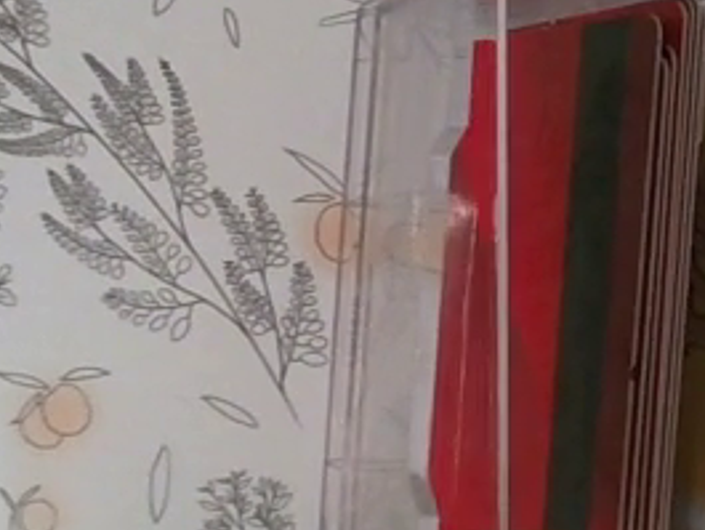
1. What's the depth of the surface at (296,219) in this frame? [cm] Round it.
19 centimetres.
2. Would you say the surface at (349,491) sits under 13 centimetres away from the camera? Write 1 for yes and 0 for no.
0
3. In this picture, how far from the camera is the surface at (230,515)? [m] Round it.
0.20 metres.
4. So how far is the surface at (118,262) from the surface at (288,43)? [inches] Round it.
2 inches.
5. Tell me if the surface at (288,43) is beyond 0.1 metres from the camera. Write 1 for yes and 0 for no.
1
